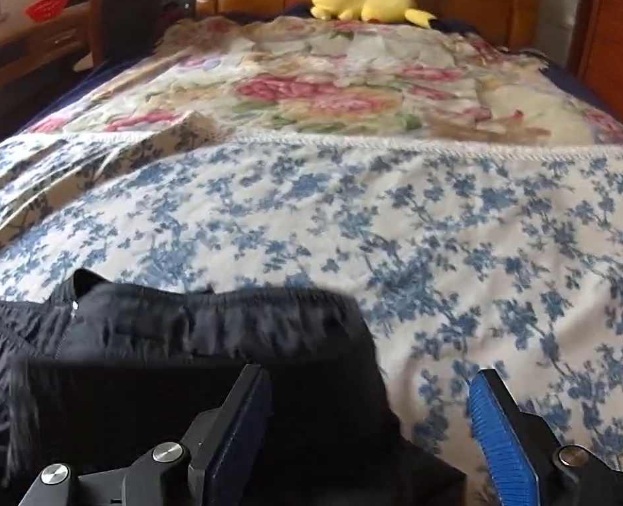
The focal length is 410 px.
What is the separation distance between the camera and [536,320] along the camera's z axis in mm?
295

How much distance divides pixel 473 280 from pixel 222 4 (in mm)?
1712

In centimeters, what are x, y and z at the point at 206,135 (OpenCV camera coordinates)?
(-16.6, -18.1, 60.4)

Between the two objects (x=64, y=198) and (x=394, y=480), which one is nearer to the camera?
(x=394, y=480)

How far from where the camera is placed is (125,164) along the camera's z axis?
547mm

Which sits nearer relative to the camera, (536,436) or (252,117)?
(536,436)

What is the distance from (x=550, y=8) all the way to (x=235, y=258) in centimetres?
179.1

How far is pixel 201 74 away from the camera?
97.8cm

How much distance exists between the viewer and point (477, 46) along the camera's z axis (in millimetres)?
1203

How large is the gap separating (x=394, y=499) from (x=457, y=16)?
168.7 cm

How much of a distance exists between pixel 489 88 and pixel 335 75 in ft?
1.241

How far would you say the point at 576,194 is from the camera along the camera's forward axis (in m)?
0.440

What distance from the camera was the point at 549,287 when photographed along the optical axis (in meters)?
0.321

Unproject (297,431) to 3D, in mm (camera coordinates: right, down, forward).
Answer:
(-9, 83, 180)

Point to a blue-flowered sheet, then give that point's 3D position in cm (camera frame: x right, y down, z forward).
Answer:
[514,253], at (19.6, -0.1, 36.3)

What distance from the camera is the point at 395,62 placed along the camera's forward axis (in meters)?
1.085

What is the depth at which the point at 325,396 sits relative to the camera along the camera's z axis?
0.589 ft

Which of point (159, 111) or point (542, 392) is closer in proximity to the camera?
point (542, 392)
